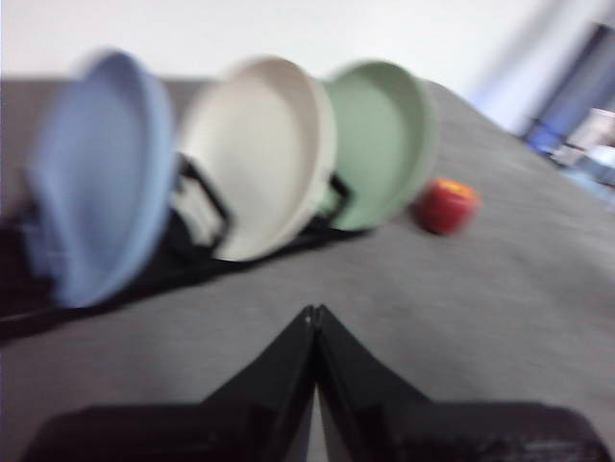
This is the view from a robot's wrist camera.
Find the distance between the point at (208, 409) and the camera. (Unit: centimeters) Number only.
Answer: 5.7
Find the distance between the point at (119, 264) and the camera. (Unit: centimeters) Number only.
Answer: 26.6
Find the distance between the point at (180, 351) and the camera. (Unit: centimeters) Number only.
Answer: 36.9
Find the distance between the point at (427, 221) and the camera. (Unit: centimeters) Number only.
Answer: 58.5
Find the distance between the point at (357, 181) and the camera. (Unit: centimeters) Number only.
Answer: 51.6
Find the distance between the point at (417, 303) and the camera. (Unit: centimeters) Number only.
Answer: 49.6
